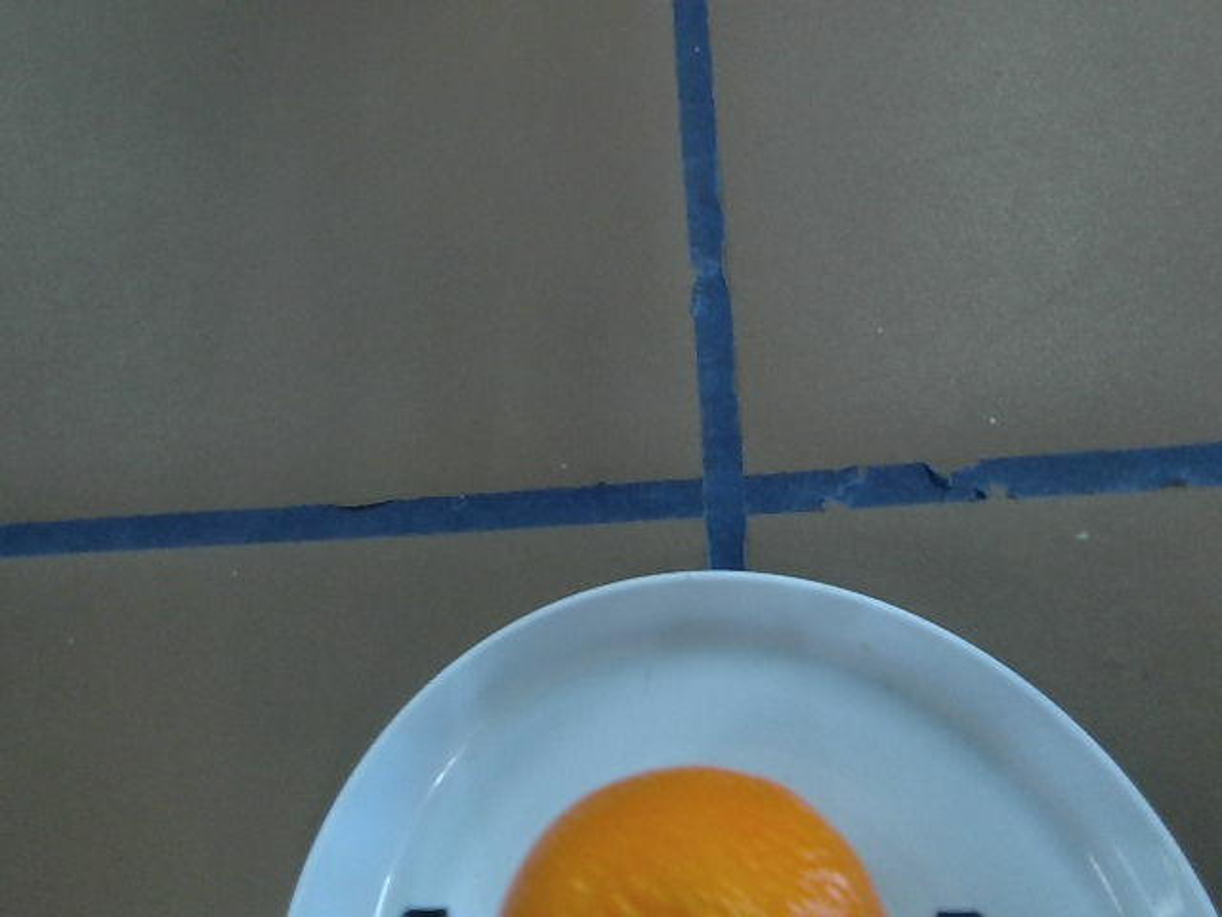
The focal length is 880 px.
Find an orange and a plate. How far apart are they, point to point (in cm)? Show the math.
Orange: at (680, 841), depth ≈ 17.4 cm
Plate: at (974, 801), depth ≈ 18.0 cm
Gap across the image ≈ 6.1 cm
Depth gap = 18.0 − 17.4 = 0.6 cm
Straight-line distance = √(gap across the image² + depth gap²) = √(6.1² + 0.6²) = 6.1 cm
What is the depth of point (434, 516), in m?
0.228
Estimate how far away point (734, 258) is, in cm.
22.9
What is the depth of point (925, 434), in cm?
20.7
